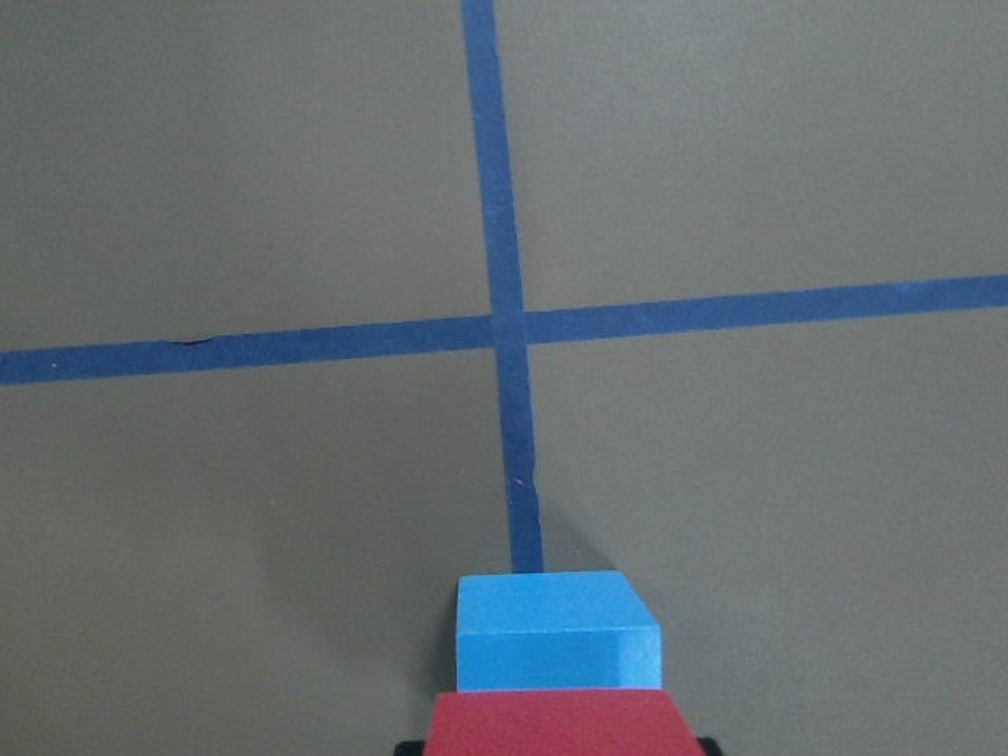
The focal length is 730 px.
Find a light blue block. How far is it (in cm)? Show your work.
Pixel: (541, 630)
Edges: (458, 632), (659, 629)
Apparent span = √((659 − 458)² + (632 − 629)²) = 201 px
Physical span ≈ 4.9 cm
Distance from the camera = focal length × physical span / apparent span = 730 × 4.9 / 201 = 17.8 cm
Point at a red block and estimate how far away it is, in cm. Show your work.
Pixel: (523, 723)
Edges: (432, 722), (684, 722)
Apparent span = 684 − 432 = 252 px
Physical span ≈ 4.8 cm
Distance from the camera = focal length × physical span / apparent span = 730 × 4.8 / 252 = 13.9 cm
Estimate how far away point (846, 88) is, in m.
0.228
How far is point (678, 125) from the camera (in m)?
0.226
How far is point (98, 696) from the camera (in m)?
0.224
